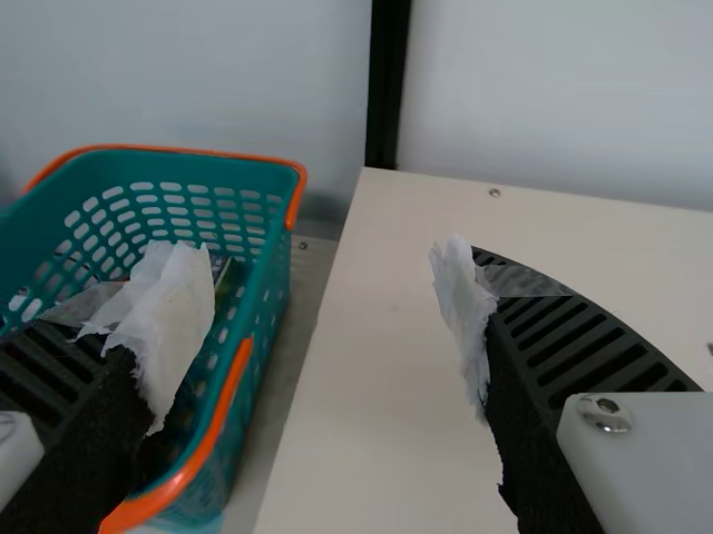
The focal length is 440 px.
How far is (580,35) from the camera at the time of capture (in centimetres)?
45.7

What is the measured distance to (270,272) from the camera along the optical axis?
405 millimetres

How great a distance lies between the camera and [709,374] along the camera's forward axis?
1.253ft

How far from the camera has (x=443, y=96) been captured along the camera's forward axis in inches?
21.08

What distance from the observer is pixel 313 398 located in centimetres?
36.2

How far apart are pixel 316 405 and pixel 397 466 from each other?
7.9cm

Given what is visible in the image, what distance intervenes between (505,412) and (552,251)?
1.412 feet

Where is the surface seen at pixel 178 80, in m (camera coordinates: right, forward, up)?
(-0.242, 0.588, 0.245)

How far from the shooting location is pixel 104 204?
51.5cm

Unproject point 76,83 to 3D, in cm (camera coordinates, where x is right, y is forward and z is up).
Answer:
(-40.7, 62.4, 25.6)

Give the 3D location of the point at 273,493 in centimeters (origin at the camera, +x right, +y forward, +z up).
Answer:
(-6.1, 31.4, -17.0)

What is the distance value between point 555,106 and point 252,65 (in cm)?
37.9

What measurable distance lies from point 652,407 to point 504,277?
1.74 inches

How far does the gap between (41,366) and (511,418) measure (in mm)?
91

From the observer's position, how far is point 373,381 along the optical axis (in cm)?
37.3

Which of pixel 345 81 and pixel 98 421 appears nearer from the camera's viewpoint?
pixel 98 421

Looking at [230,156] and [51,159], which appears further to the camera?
[51,159]

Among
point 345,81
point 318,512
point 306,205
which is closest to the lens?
point 318,512

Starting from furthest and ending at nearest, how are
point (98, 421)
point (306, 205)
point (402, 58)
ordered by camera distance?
1. point (306, 205)
2. point (402, 58)
3. point (98, 421)

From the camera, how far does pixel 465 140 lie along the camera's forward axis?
57.5 centimetres

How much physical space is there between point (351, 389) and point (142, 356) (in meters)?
0.29

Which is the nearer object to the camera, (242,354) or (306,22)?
(242,354)

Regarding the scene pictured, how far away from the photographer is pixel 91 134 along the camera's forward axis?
0.69 metres
